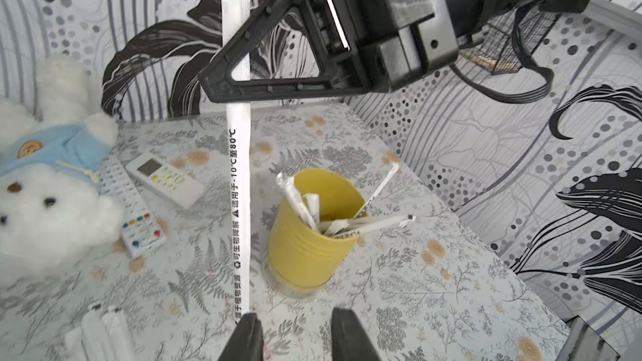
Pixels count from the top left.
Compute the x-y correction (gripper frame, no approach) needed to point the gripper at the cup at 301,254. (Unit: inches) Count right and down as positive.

[0.4, 7.5]

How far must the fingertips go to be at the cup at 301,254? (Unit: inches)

11.4

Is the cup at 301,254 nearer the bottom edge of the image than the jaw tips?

no

